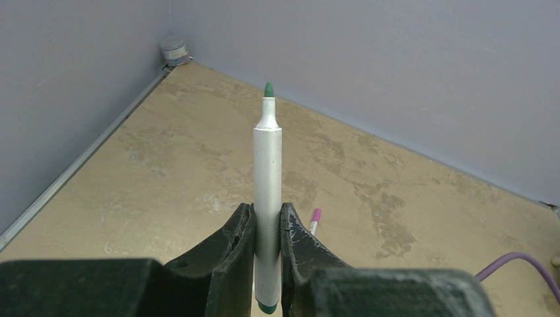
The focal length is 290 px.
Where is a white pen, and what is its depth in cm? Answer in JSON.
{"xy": [268, 178], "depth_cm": 12.4}
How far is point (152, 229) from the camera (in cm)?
43.1
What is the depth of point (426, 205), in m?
0.651
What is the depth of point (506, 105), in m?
0.648
